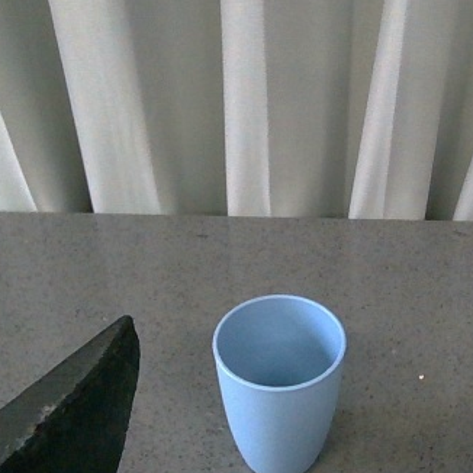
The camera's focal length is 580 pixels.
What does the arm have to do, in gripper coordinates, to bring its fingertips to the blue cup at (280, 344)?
0.035 metres left; 0.203 metres down; 0.220 metres forward

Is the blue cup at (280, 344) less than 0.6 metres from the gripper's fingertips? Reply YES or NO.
YES

